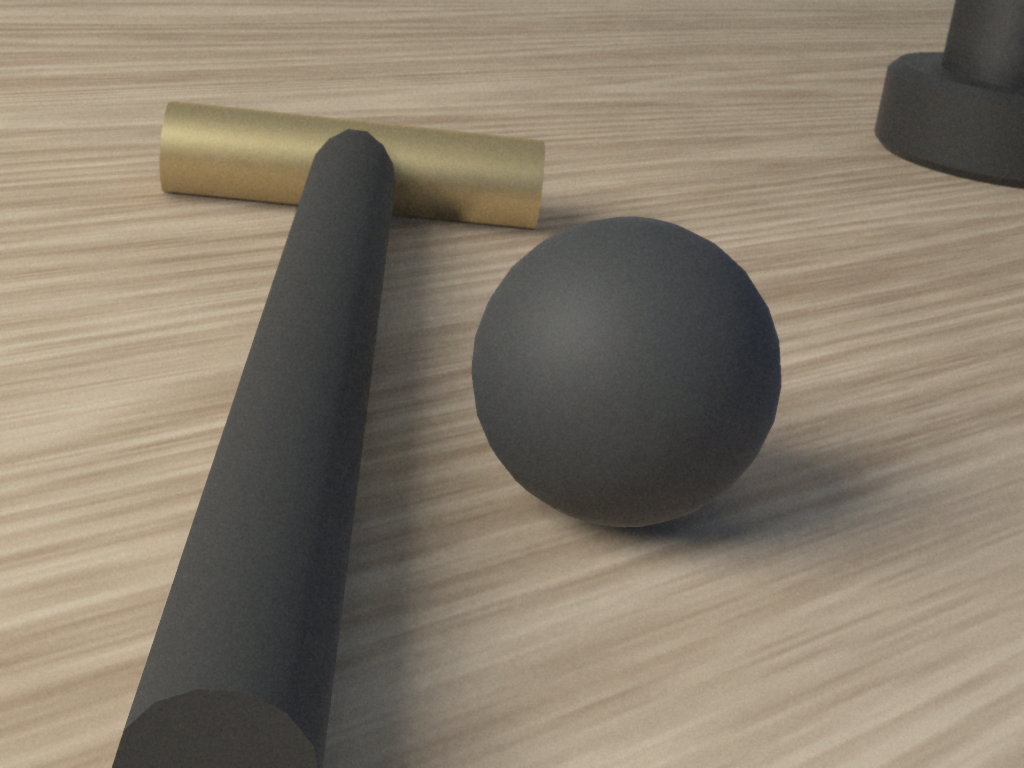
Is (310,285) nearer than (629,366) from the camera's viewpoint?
No

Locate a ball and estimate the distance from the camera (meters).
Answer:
(626, 371), 0.250 meters

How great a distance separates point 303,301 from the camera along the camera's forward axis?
302mm

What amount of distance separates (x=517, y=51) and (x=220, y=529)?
1.791 feet

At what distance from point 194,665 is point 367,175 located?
234mm

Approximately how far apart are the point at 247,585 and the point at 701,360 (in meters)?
0.09

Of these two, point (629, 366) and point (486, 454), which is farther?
point (486, 454)

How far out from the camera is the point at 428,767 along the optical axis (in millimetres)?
210

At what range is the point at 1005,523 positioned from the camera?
0.30 m

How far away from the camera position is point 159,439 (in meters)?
0.29

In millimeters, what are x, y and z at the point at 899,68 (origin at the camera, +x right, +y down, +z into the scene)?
(156, -127, 607)

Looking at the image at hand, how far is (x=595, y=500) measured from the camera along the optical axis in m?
0.26

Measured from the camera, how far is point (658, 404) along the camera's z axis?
25.1cm

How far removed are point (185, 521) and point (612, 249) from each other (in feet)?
0.29

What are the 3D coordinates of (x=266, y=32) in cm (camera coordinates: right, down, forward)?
(-11.4, -16.3, 69.9)

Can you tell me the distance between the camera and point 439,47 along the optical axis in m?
0.71

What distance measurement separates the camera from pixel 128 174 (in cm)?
46.0

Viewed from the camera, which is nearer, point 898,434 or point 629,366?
point 629,366
